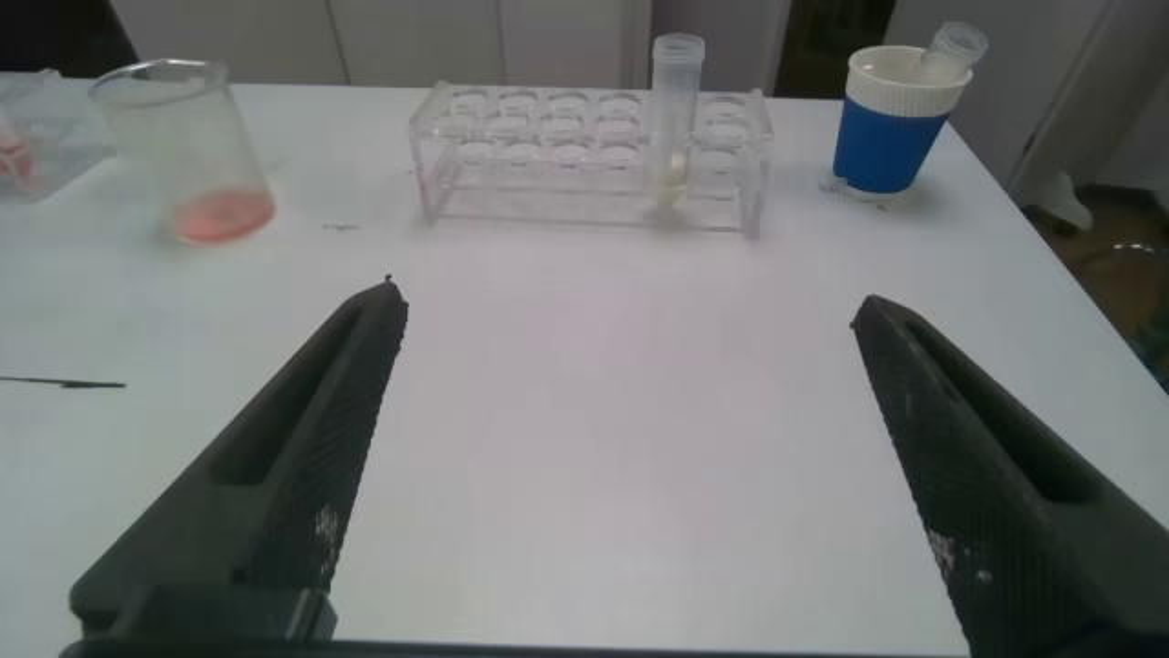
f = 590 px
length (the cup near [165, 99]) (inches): 5
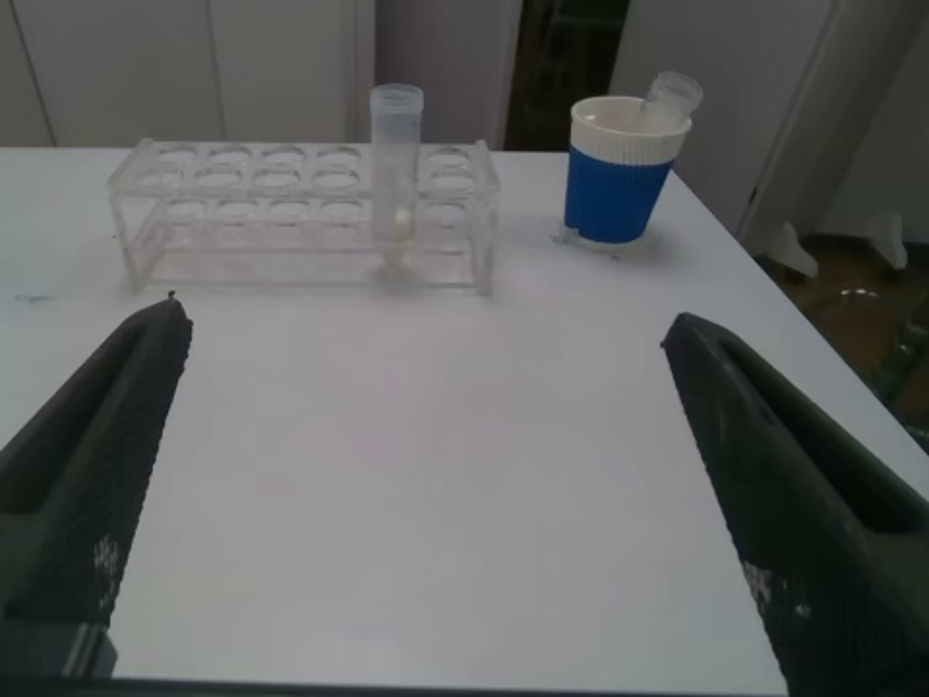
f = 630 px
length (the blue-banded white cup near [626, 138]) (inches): 4
